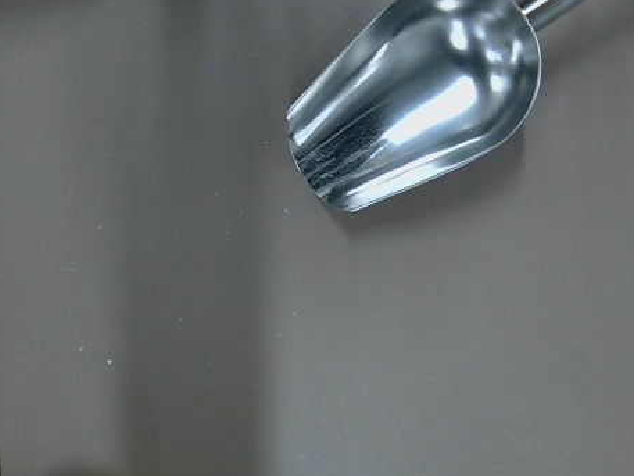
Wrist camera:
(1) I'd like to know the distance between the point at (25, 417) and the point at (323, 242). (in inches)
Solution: The estimated distance from the point at (323, 242) to the point at (25, 417) is 8.5 in.
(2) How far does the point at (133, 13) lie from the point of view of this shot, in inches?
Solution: Looking through the camera, the point at (133, 13) is about 15.7 in away.
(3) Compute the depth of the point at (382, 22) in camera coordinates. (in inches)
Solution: The point at (382, 22) has a depth from the camera of 14.0 in.
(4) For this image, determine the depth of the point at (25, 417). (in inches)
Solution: From where the picture was taken, the point at (25, 417) is about 15.9 in away.
